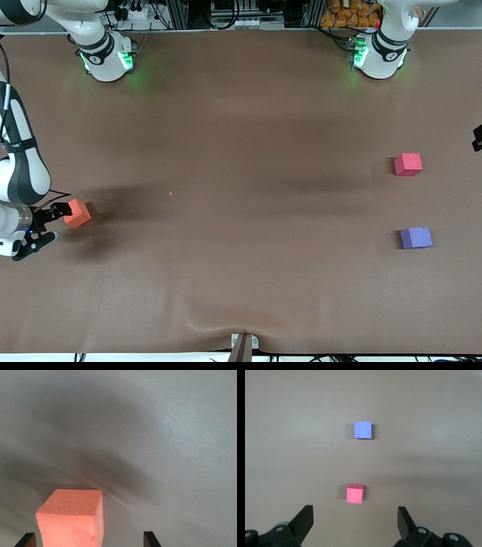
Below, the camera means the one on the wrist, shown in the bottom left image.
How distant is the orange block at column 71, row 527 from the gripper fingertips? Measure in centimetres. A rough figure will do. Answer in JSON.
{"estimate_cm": 2}

